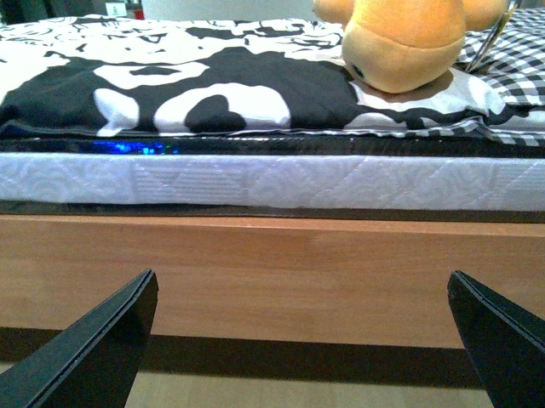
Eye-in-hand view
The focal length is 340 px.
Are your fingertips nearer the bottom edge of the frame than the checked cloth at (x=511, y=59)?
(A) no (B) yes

B

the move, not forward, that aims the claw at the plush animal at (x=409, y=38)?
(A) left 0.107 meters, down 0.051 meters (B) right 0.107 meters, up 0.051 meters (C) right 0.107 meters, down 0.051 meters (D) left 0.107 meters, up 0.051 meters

B

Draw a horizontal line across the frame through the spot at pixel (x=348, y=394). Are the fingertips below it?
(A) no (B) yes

A

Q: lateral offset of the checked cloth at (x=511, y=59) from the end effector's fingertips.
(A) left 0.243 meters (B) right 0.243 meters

B

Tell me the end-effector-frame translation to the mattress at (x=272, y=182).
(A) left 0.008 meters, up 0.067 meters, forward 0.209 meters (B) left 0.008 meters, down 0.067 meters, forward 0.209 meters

B

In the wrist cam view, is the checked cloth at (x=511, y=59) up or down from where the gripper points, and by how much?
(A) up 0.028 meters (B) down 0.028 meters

A

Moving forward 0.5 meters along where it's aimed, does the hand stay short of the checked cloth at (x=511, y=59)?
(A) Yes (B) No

B

